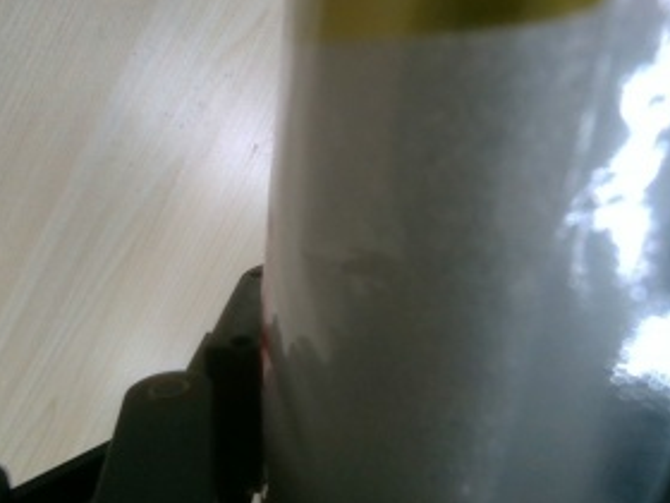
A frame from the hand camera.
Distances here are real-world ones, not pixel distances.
distance pixel (72, 439) to pixel (13, 154) - 22 cm
depth at pixel (175, 293) - 36 cm
depth at pixel (206, 147) - 31 cm
range to pixel (8, 152) - 19 cm
shallower of pixel (266, 137) and pixel (118, 149) - Pixel (118, 149)
